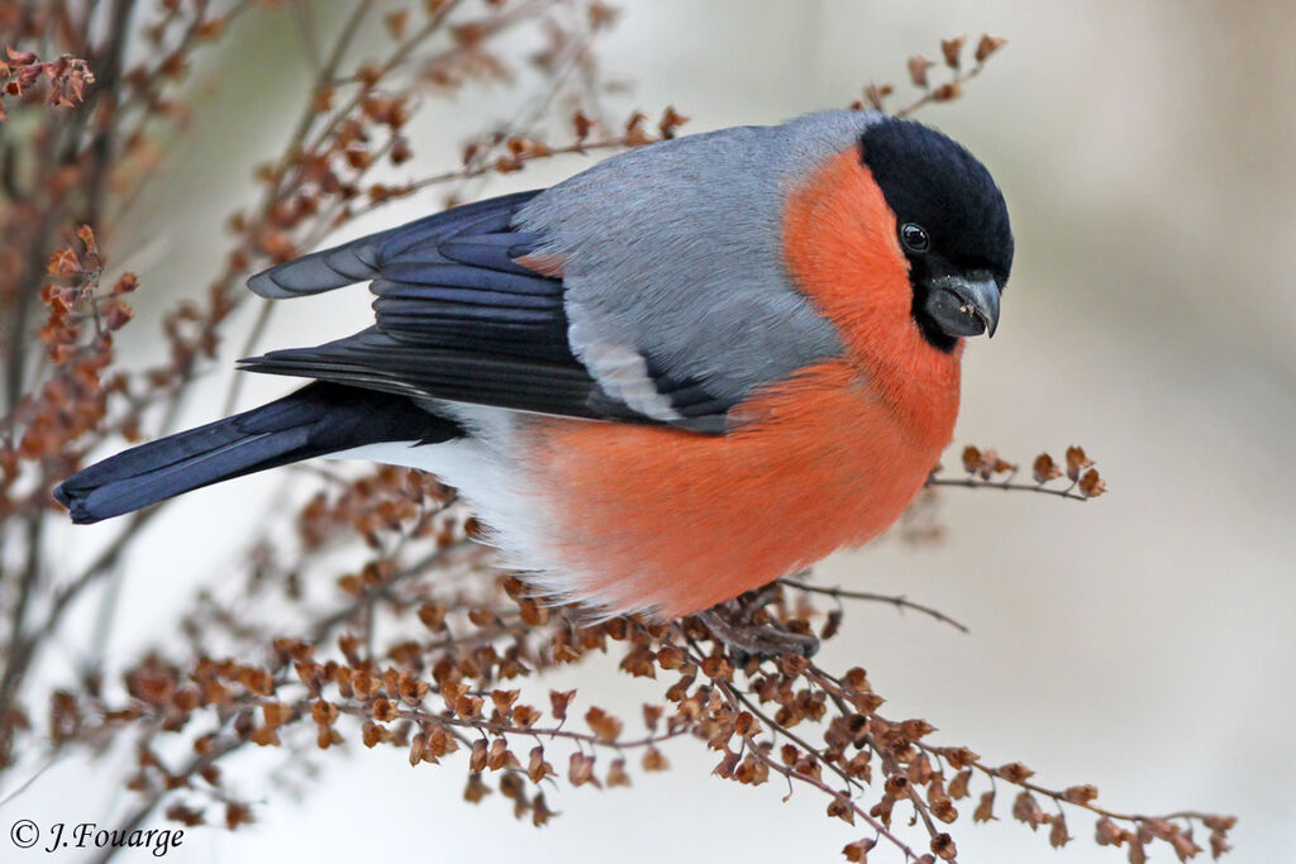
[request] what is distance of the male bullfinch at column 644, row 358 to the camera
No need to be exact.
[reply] I'd estimate 32 centimeters.
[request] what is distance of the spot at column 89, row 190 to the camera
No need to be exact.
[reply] I'd estimate 30 centimeters.
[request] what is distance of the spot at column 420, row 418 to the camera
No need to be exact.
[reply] I'd estimate 33 centimeters.
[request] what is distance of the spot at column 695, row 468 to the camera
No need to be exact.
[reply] I'd estimate 31 centimeters.
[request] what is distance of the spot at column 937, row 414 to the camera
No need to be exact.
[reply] I'd estimate 33 centimeters.
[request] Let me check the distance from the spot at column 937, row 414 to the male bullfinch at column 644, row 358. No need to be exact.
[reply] Best guess: 5 centimeters.
